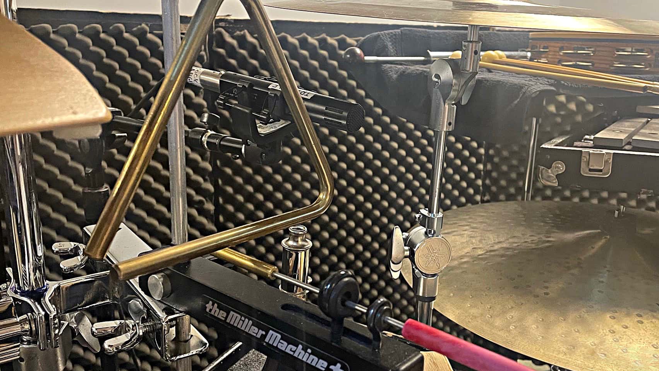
(1) Measure the width of the microphone at [275, 99] from the image.
Solution: 2.6 cm
(2) Please tell me the depth of the chrome cymbal stand tube at [428, 218] as seen from the camera.
Solution: 81.6 cm
